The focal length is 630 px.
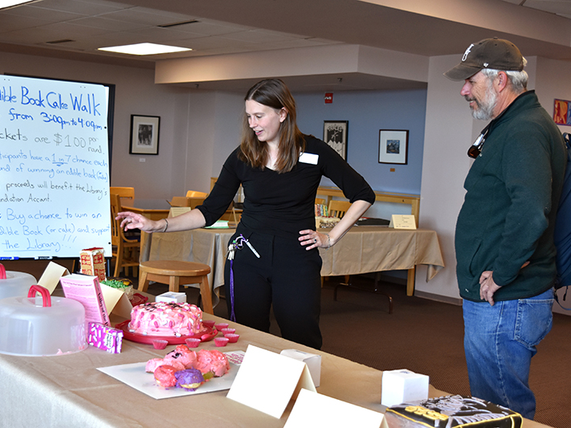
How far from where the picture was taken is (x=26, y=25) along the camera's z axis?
6444 mm

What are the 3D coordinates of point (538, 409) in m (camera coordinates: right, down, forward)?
(1.37, 1.06, 3.40)

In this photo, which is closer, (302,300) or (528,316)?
(528,316)

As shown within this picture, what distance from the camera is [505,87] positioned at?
1822 millimetres

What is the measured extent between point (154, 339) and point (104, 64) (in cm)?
859

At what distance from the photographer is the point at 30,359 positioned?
1.45 m

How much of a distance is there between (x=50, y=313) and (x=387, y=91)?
22.1 feet

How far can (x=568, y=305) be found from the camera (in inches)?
230

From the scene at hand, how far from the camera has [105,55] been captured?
8222 mm

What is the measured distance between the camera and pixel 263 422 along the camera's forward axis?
1.17 metres

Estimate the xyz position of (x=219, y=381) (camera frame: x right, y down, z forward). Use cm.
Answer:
(-14, 36, 136)

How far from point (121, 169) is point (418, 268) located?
5.11 metres

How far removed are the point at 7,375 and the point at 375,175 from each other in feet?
22.2

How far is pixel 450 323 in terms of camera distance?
5491mm

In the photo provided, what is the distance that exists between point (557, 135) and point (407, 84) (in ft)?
17.7

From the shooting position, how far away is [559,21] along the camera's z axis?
5.26 meters

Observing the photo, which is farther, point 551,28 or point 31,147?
point 551,28

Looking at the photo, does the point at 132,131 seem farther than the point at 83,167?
Yes

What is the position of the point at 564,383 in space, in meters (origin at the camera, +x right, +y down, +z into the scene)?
(1.74, 1.06, 3.93)

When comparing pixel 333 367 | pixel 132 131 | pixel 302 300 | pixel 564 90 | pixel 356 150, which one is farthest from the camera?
pixel 132 131

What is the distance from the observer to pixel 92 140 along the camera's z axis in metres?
2.48

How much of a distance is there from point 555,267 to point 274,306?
0.94 m

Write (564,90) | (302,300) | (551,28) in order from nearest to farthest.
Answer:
1. (302,300)
2. (551,28)
3. (564,90)
